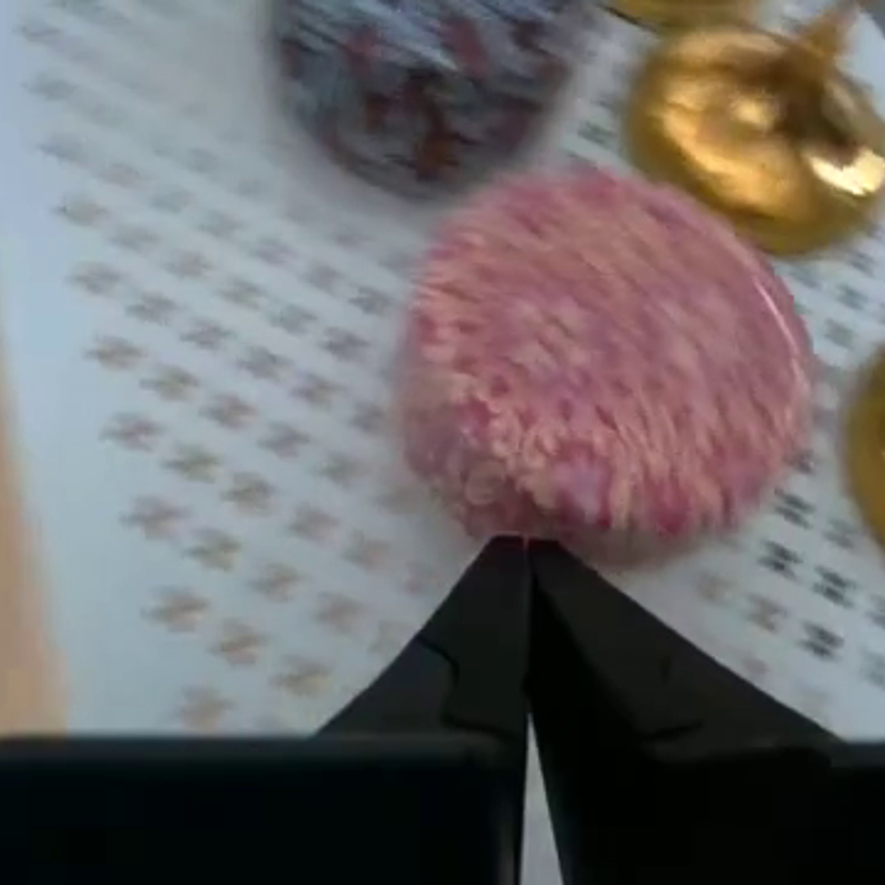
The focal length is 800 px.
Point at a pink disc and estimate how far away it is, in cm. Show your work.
Location: (608, 357)
Edges: (409, 322), (805, 409)
Size in pixels = √((805 - 409)² + (409 - 322)²) = 405 px
Real size ≈ 6.2 cm
Distance = focal length × real size / size in pixels = 800 × 6.2 / 405 = 12.2 cm
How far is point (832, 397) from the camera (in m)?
0.161
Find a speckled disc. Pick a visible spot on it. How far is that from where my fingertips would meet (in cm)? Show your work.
Where the fingertips would meet: at (532, 577), depth ≈ 10.9 cm
Speckled disc: at (438, 72), depth ≈ 14.1 cm
Ahead = object depth - fingertip depth = 14.1 - 10.9 = 3.2 cm
Right of the fingertips ≈ -1.3 cm
Down from the fingertips ≈ -8.4 cm
Distance = √(ahead² + right² + down²) = √(3.2² + (-1.3)² + (-8.4)²) = 9.1 cm
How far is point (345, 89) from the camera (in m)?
0.147
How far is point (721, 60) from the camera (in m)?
0.178
